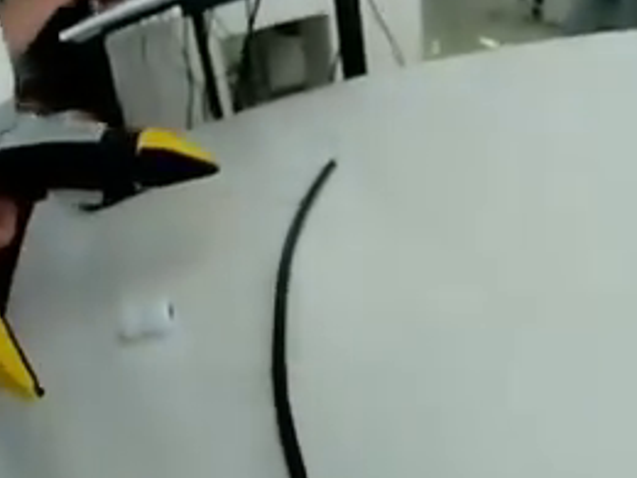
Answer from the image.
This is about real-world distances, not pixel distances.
- d(the spot at pixel (64, 273), the spot at pixel (464, 116)): 32.7 cm
- d(the spot at pixel (233, 258), the spot at pixel (155, 265)): 5.5 cm
- d(the spot at pixel (527, 197), the spot at pixel (356, 349)): 14.6 cm
- depth reading for the spot at pixel (263, 314): 24.8 cm
- camera range to the spot at pixel (64, 273): 33.3 cm
- nearer item, the spot at pixel (527, 197) vs the spot at pixel (356, 349): the spot at pixel (356, 349)
- the spot at pixel (464, 116) or the spot at pixel (233, 258) nearer camera: the spot at pixel (233, 258)
